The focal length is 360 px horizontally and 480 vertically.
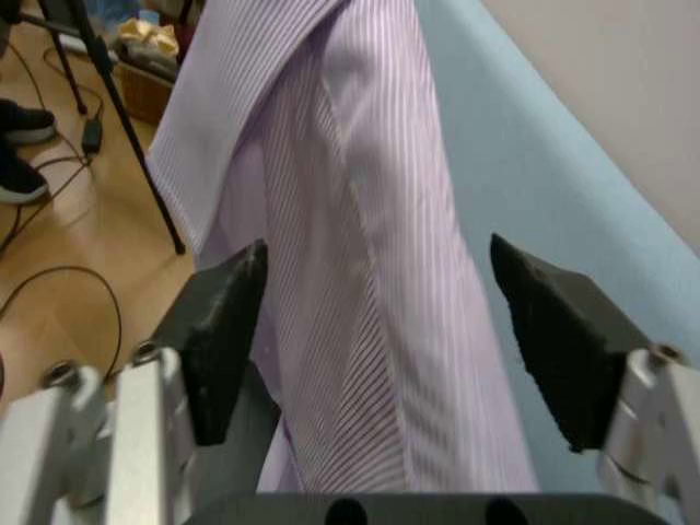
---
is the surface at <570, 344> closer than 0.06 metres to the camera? Nope
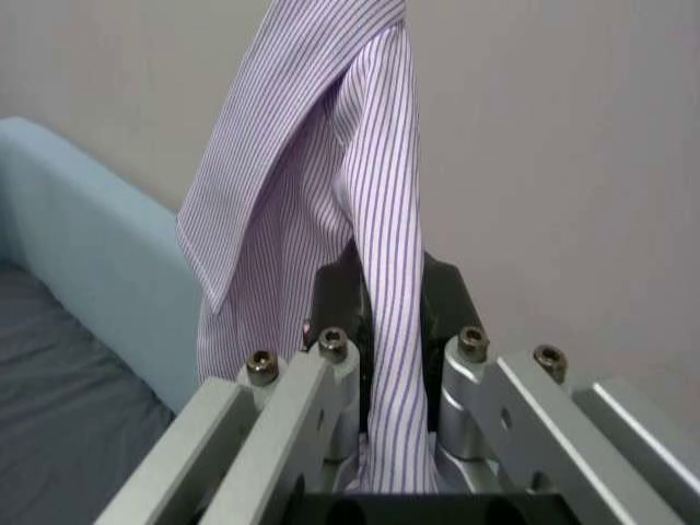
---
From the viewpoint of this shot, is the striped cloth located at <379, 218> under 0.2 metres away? Yep
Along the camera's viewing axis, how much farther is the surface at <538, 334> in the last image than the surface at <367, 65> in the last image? 0.499 metres
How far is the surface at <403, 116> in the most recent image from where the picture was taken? 0.128 metres
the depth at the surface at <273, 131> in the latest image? 0.145 metres
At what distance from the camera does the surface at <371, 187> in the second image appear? 0.124 metres
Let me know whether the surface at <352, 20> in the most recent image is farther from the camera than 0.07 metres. Yep
